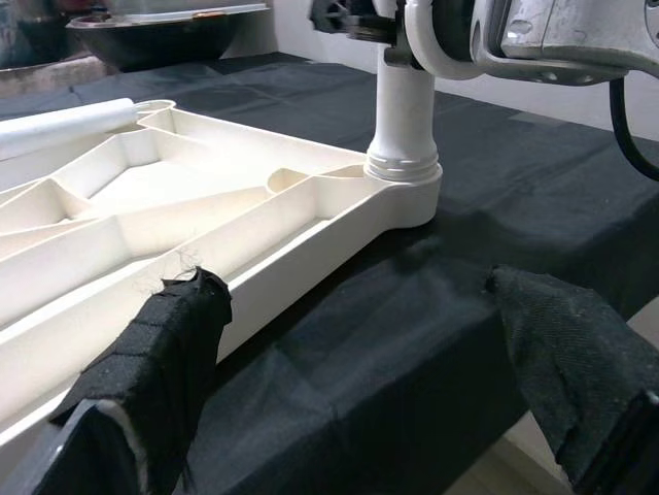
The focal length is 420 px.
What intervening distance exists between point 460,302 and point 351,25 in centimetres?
16.3

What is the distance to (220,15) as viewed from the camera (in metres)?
0.794

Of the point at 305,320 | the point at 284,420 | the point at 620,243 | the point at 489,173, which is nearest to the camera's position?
the point at 284,420

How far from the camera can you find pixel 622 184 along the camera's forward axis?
1.094 feet

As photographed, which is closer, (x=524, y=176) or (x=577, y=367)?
(x=577, y=367)

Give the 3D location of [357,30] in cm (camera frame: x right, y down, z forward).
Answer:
(1.5, -12.1, 22.9)

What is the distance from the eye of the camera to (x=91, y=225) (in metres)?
0.237

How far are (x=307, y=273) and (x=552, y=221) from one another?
0.180m

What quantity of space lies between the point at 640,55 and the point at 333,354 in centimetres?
16.9

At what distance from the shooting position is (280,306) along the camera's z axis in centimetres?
21.6

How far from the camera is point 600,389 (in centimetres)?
6.7

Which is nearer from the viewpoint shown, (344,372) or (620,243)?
(344,372)

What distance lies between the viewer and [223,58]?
2.914ft

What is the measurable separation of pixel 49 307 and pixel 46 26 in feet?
3.360

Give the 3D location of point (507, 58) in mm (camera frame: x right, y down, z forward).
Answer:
(78, -84, 183)

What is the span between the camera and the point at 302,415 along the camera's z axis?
0.166 metres

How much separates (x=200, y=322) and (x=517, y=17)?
17.5 cm

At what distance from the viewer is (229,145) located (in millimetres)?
376

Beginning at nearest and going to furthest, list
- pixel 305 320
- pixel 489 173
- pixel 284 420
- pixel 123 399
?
pixel 123 399
pixel 284 420
pixel 305 320
pixel 489 173

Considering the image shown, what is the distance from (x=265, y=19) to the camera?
2.940 ft

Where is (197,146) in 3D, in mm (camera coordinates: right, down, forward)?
(-120, -91, 375)

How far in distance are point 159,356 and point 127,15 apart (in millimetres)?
1018

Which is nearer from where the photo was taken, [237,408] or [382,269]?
[237,408]
